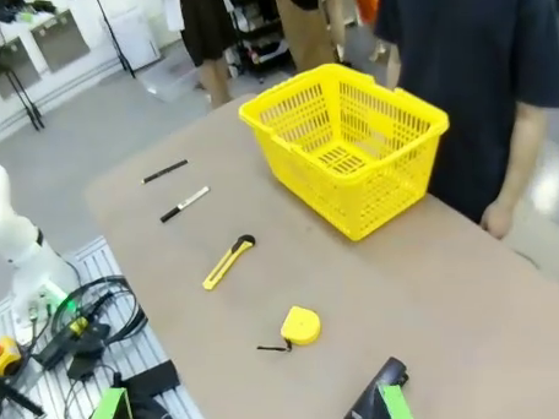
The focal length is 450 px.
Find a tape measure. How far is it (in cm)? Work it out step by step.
Location: (302, 325)
Opposite edges: (280, 351), (313, 312)
Size in the image = √((313 − 280)² + (351 − 312)²) = 51 px
Physical size ≈ 8.4 cm
Depth = focal length × physical size / size in the image = 450 × 8.4 / 51 = 74.1 cm
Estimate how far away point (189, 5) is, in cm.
206.5
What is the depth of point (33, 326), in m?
1.02
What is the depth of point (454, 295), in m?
0.69
